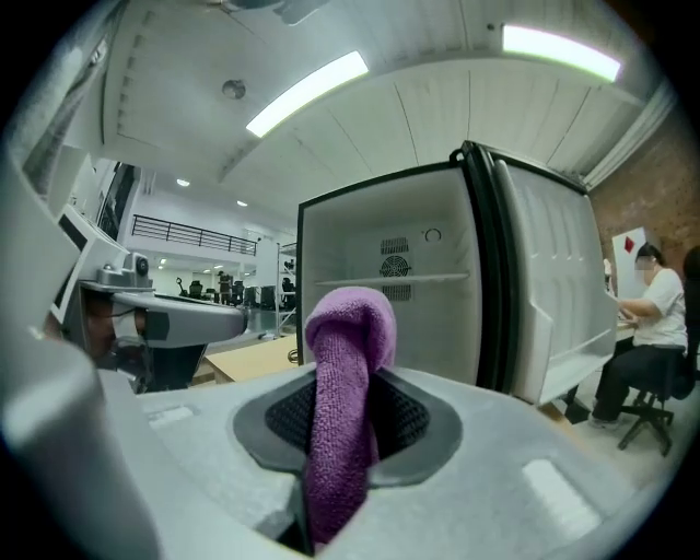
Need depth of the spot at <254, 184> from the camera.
2.35 m
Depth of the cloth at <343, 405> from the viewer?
0.06 m
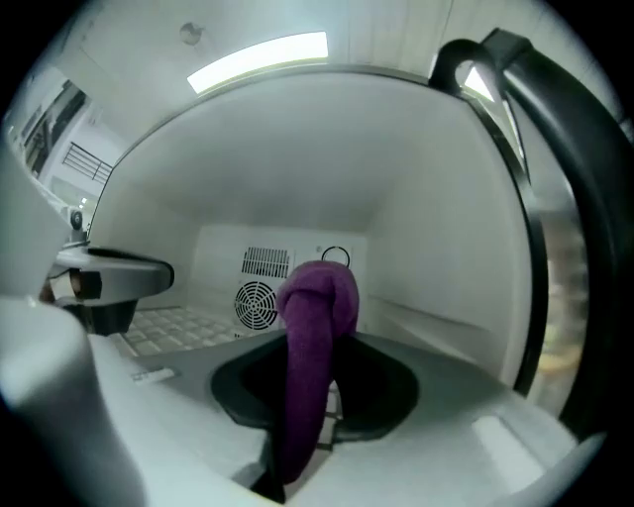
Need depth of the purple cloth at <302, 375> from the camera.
0.07 m
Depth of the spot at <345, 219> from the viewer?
0.20 m
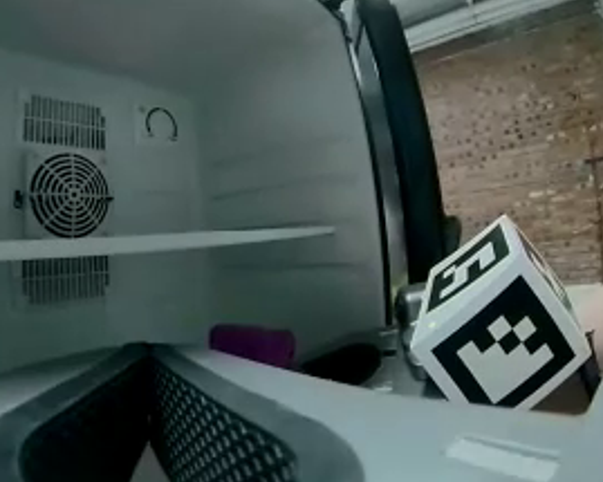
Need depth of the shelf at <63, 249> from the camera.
0.11 m
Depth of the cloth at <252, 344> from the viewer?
0.23 m
